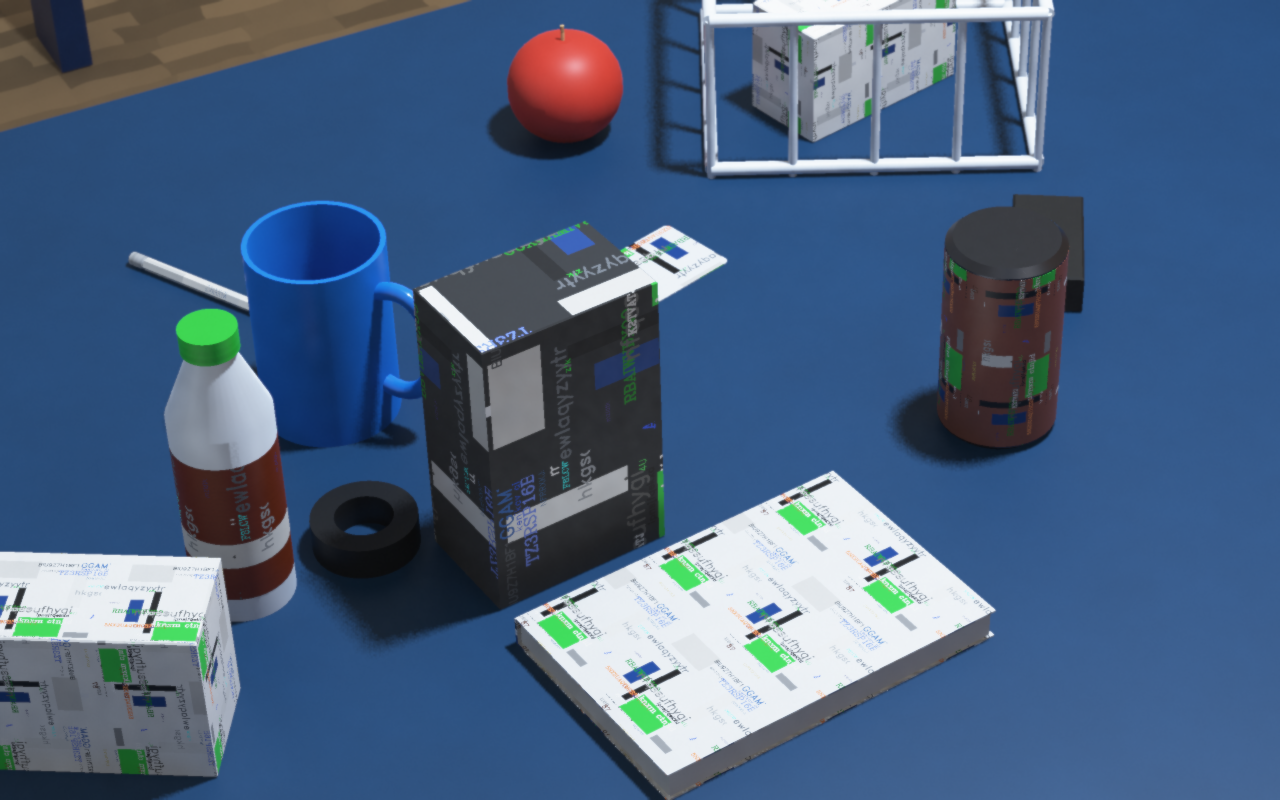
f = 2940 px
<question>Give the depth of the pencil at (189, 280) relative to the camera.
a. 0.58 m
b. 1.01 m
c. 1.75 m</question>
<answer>c</answer>
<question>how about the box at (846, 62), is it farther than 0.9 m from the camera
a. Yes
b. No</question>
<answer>a</answer>
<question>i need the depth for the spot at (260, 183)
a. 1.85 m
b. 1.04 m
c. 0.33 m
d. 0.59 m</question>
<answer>a</answer>
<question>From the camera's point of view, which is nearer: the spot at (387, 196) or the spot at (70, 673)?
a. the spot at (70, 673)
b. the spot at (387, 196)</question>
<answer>a</answer>
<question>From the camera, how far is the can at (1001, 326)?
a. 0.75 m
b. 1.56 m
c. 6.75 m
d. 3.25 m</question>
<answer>b</answer>
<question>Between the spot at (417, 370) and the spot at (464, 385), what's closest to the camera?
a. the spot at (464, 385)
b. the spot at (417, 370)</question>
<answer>a</answer>
